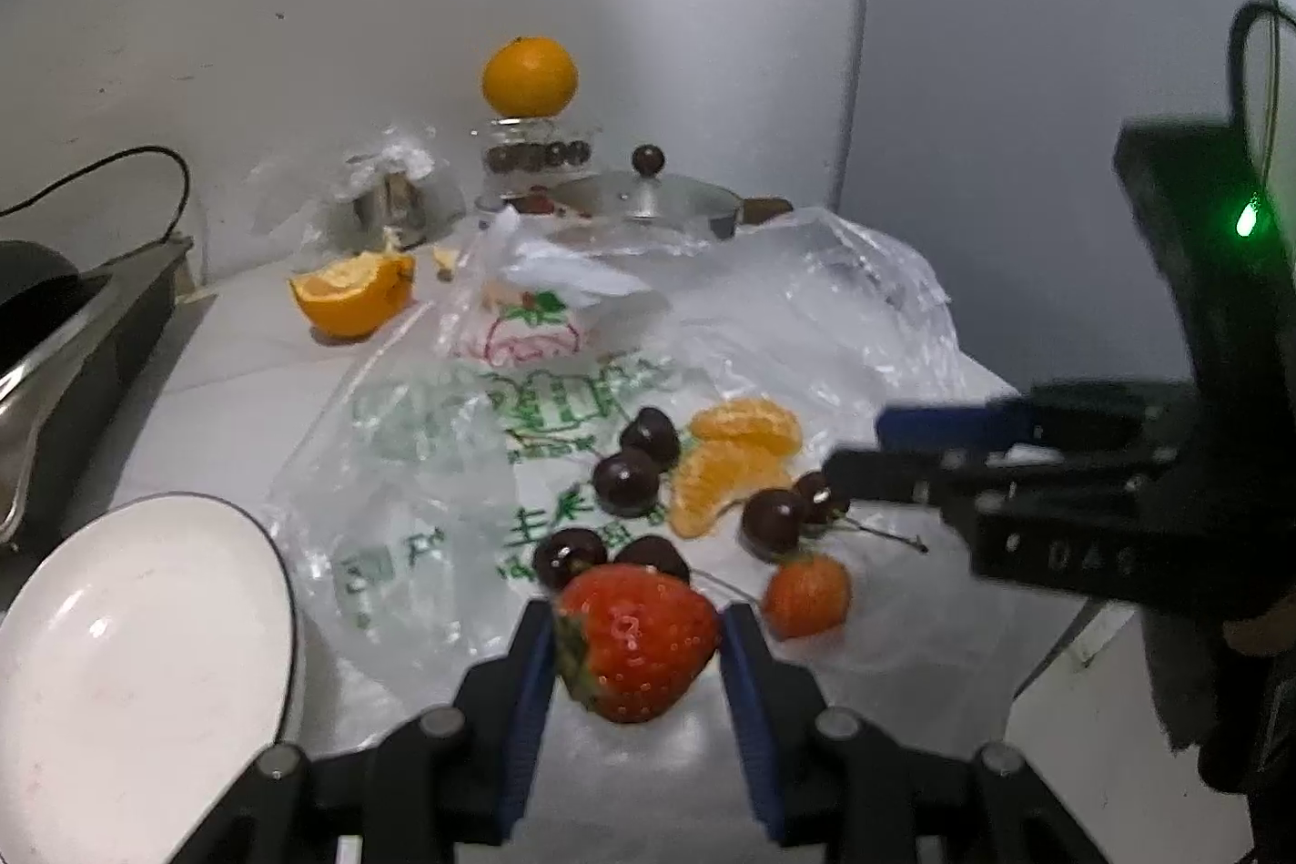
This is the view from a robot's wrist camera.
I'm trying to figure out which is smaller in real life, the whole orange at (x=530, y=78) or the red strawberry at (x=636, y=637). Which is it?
The red strawberry
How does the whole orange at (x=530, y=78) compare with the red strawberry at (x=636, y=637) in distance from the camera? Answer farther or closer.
Farther
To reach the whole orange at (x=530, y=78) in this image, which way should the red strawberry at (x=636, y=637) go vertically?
Up
